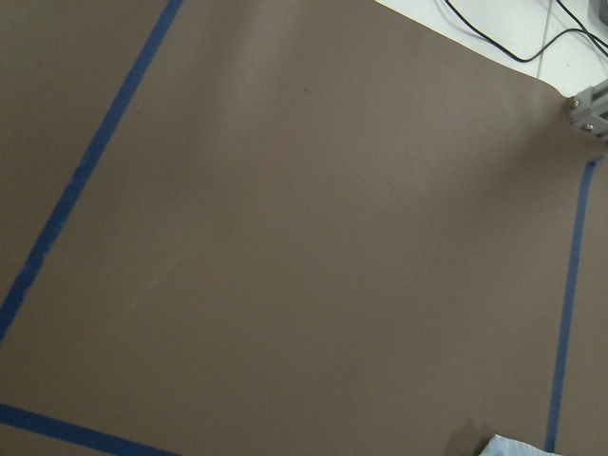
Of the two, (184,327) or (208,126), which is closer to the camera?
(184,327)

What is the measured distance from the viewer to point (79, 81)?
12.12 inches

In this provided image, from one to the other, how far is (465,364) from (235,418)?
174mm

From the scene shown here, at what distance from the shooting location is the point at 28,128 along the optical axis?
0.29 meters

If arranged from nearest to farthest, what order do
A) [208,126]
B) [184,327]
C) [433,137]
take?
[184,327] < [208,126] < [433,137]

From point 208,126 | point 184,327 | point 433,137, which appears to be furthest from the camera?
point 433,137

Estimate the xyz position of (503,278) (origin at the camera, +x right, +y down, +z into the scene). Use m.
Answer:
(0.164, 0.040, 0.363)

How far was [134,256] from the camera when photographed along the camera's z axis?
0.29 metres

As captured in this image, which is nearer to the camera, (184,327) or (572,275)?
(184,327)

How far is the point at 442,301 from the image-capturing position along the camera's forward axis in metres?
0.34

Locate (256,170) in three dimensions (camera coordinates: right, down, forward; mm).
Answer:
(-35, -45, 328)

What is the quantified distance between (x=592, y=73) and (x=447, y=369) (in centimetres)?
51.8

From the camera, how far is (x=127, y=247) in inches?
11.43

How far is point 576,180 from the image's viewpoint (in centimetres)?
41.2

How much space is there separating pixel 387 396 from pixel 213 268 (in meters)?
0.15

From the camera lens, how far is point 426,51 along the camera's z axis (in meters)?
0.40

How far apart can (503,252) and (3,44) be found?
1.329ft

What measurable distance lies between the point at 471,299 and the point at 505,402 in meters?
0.08

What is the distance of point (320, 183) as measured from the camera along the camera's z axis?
340 millimetres

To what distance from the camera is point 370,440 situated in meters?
0.30

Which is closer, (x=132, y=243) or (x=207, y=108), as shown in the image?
(x=132, y=243)

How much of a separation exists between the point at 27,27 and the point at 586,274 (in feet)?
1.59

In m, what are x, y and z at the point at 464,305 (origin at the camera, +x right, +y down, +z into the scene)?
(0.125, 0.059, 0.346)
